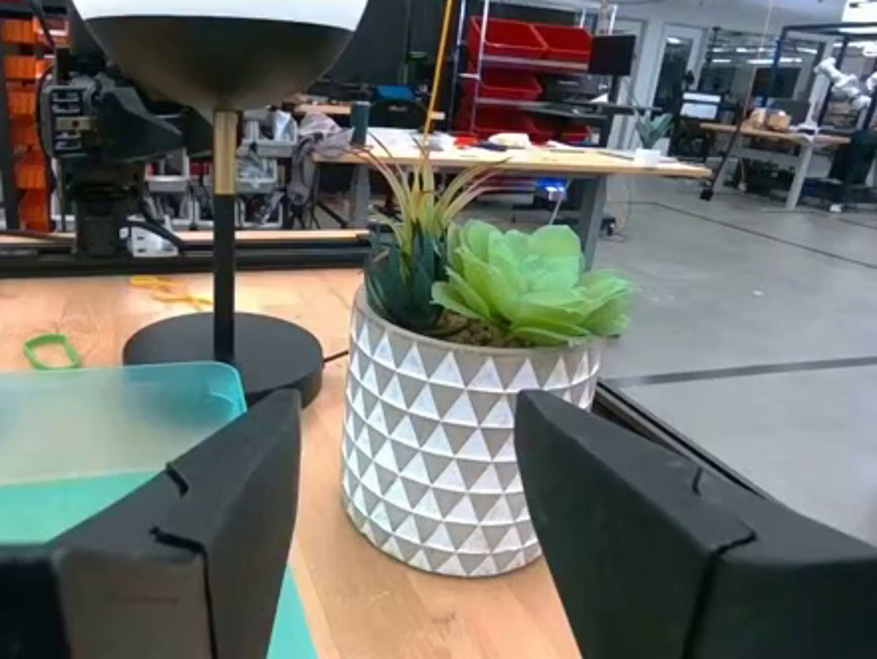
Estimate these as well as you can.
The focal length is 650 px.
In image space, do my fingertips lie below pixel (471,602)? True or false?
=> False.
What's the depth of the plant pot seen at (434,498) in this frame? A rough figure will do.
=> 31 cm.
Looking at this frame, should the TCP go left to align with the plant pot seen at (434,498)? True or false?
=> False.
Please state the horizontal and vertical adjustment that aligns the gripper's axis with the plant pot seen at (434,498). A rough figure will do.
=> 3 cm to the right and 14 cm down.
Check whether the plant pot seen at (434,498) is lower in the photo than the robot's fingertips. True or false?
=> True.
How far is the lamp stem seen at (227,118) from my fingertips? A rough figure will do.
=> 35 cm.
